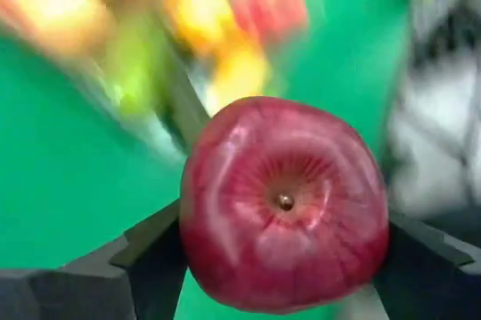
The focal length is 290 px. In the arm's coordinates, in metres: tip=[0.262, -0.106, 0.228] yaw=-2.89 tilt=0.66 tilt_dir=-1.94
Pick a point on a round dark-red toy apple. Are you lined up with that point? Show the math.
Round dark-red toy apple: at (284, 204)
Going straight down, the gripper lands at: (277, 212)
Offset right in the image ≈ -0.015 m, ignoring height (the point only appears right of the landing spot because of the viewpoint)
Offset up in the image ≈ 0.002 m
Image right, in the arm's axes = (cos(yaw), sin(yaw)) = (cos(-2.89), sin(-2.89)) = (-0.969, -0.249)
Image up, in the arm's axes = (-sin(yaw), cos(yaw)) = (0.249, -0.969)
Move = offset right · image right + offset up · image up = -0.015 · (-0.969, -0.249) + 0.002 · (0.249, -0.969) = (0.015, 0.002) m
Target = tip + move = (0.262, -0.106) + (0.015, 0.002) = (0.277, -0.104) m
Length of the move = √(0.015² + 0.002²) = 0.015 m
Lined up (within 0.02 m)? 0.015 < 0.02, so yes
